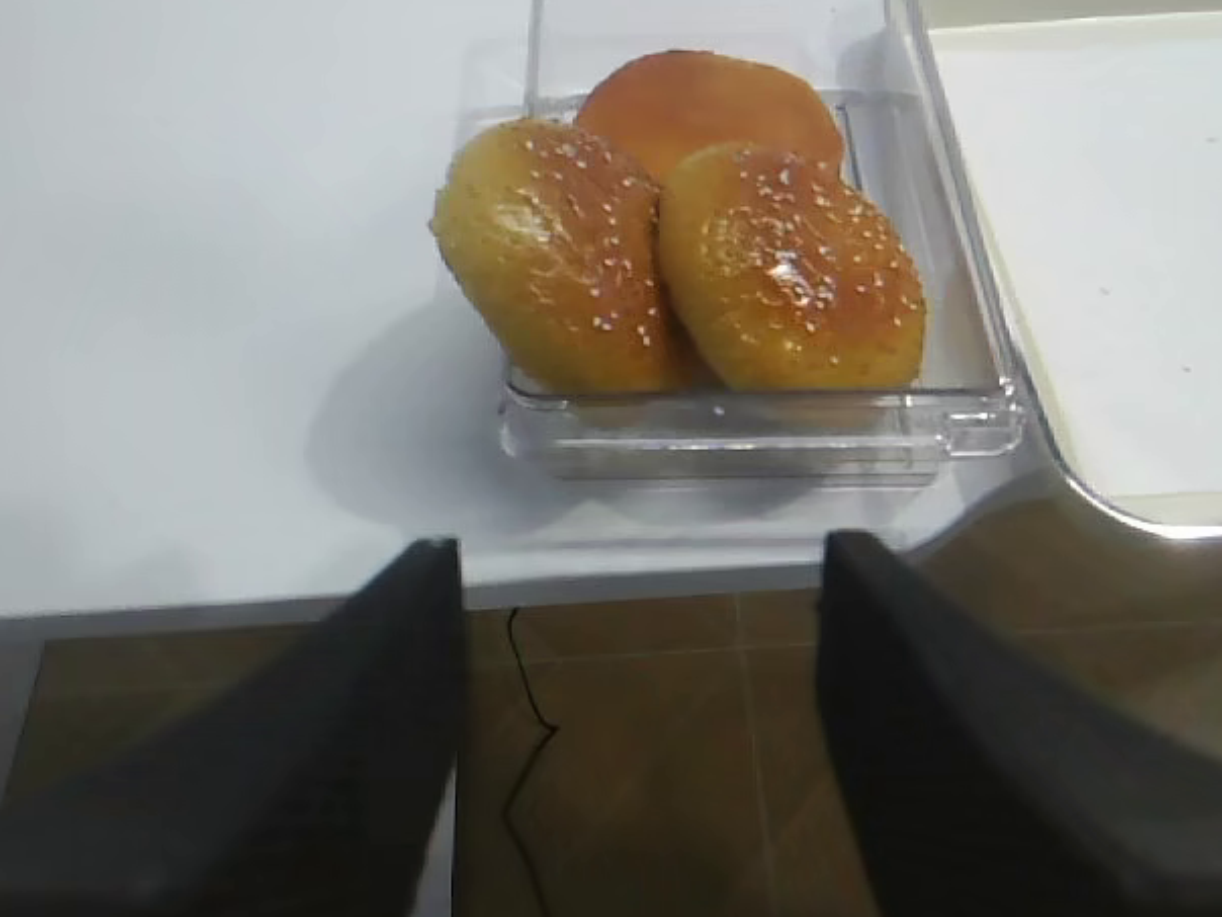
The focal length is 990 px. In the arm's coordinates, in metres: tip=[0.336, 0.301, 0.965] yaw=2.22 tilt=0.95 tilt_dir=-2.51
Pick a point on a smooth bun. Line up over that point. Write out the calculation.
Smooth bun: at (709, 98)
Spot straight below the gripper: (619, 853)
Offset right in the image ≈ 0.033 m
Offset up in the image ≈ 0.246 m
Image right, in the arm's axes = (cos(yaw), sin(yaw)) = (cos(2.22), sin(2.22)) = (-0.605, 0.797)
Image up, in the arm's axes = (-sin(yaw), cos(yaw)) = (-0.797, -0.605)
Move = offset right · image right + offset up · image up = 0.033 · (-0.605, 0.797) + 0.246 · (-0.797, -0.605) = (-0.216, -0.123) m
Goal = tip + move = (0.336, 0.301) + (-0.216, -0.123) = (0.120, 0.178) m
Distance to move = √((-0.216)² + (-0.123)²) = 0.249 m
Already lined up (within 0.02 m)? 0.249 ≥ 0.02, so no
